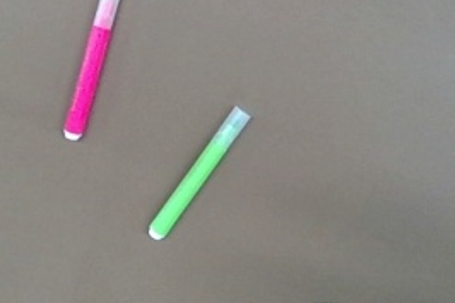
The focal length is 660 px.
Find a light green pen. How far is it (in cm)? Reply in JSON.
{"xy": [238, 118], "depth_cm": 54.9}
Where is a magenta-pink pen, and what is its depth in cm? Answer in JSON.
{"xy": [98, 43], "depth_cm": 54.7}
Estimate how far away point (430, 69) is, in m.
0.544
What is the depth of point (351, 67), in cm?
54.7
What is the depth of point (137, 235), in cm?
57.2
